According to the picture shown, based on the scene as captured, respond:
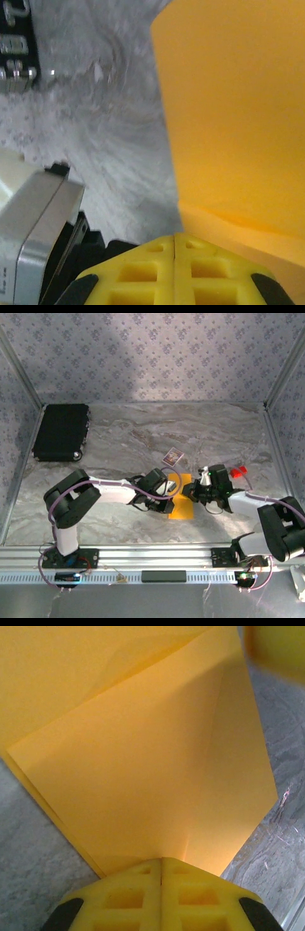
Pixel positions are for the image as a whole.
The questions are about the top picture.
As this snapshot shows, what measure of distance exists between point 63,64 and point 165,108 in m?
0.232

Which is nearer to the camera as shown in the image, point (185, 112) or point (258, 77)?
point (258, 77)

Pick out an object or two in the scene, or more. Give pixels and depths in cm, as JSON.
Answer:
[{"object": "paper", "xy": [267, 114], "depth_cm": 9.1}]

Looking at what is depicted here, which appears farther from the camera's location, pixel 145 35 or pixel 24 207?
pixel 145 35

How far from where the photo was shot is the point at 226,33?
10.1 cm

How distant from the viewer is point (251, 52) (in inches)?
3.63

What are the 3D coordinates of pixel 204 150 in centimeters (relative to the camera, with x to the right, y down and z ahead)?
(2.7, -0.1, 12.6)

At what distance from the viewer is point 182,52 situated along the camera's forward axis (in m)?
0.126

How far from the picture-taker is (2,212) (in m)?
0.094

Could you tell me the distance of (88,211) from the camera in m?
0.361

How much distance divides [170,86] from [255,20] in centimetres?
6.0

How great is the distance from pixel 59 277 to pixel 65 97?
10.39 inches

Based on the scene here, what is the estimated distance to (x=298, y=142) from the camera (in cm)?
8.3

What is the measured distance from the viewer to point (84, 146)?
0.317m

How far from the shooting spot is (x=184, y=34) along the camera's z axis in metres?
0.123

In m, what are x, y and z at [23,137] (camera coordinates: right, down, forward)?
(-0.350, -0.041, 0.698)

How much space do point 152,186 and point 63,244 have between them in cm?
6.9
